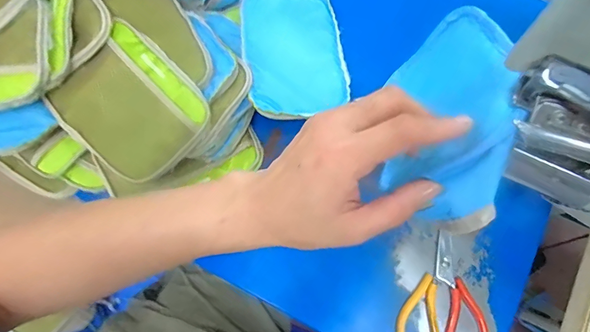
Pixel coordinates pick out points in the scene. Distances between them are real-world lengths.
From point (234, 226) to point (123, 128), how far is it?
0.29 metres

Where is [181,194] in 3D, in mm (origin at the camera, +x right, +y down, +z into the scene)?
(-83, 20, 290)

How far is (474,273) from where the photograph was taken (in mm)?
451

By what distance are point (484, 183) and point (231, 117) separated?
0.33 metres

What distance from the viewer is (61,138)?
485 millimetres

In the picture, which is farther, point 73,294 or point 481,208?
point 73,294

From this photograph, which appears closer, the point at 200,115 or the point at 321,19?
the point at 200,115

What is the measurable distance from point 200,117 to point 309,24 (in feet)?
0.67

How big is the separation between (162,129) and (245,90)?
112 millimetres

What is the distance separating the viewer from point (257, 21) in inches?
19.91

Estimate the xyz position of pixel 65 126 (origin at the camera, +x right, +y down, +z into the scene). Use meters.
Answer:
(-0.261, -0.047, 0.459)

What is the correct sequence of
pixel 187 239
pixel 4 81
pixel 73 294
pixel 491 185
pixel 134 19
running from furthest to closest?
1. pixel 134 19
2. pixel 4 81
3. pixel 73 294
4. pixel 187 239
5. pixel 491 185

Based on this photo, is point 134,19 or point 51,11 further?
point 134,19

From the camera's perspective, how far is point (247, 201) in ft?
0.86

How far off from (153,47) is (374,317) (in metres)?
0.42

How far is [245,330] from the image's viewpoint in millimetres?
510

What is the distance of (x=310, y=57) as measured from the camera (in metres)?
0.52

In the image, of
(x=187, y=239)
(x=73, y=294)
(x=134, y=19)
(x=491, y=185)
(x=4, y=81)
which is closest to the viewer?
(x=491, y=185)

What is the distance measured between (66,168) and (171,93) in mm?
168

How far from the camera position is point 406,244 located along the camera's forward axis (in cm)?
46.4

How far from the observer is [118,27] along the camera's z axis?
0.46 m

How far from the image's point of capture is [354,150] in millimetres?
222

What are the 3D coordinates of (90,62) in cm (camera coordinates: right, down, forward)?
(-23.7, -12.3, 46.0)
